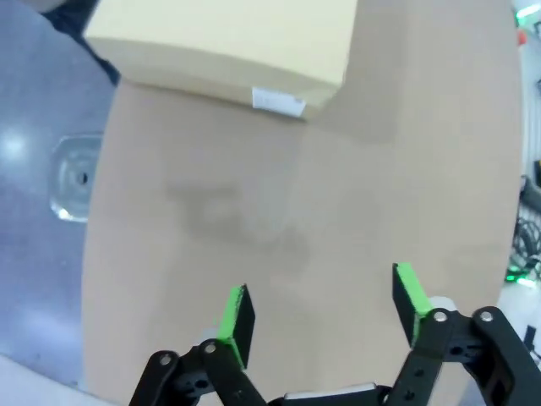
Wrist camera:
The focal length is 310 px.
Prompt: Range to the point at [134, 41]? [millimeters] Roughly is fine.
Response: 197 mm.

Prompt: Guess how far the point at [298, 244] is from the lens. [millimeters] Roughly is fine.
Response: 344 mm.

Prompt: Report the depth value at the point at [409, 182]. [millimeters] Roughly is fine.
Response: 358 mm.

Prompt: Need to know the nearer one: the point at [53, 100] or the point at [311, 129].
Response: The point at [311, 129].

Prompt: Estimate the camera's range to the point at [208, 273]. [millimeters] Roughly is fine.
Response: 334 mm.

Prompt: Give the depth of the point at [407, 51] relative to the camera. [millimeters] Roughly is fine.
Response: 353 mm.

Prompt: The point at [134, 41] is how far from the point at [53, 100]? [millimeters] Roughly is fine.
Response: 1332 mm.

